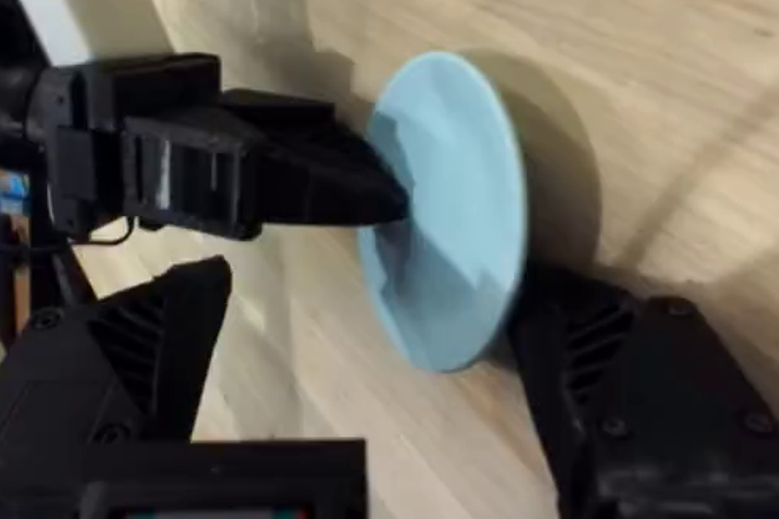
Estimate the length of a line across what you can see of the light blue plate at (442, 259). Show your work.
Physical size ≈ 10.8 cm
Opposite edges: (443, 52), (443, 369)
Size in pixels = 369 − 52 = 317 px
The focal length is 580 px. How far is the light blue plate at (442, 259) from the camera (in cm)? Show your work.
Depth = focal length × physical size ÷ size in pixels = 580 × 10.8 ÷ 317 = 19.8 cm
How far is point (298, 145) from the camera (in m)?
0.227
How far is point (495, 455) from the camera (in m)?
0.231
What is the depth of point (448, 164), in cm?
20.3
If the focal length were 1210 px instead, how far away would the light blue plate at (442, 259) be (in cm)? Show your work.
Depth = focal length × physical size ÷ size in pixels = 1210 × 10.8 ÷ 317 = 41.2 cm
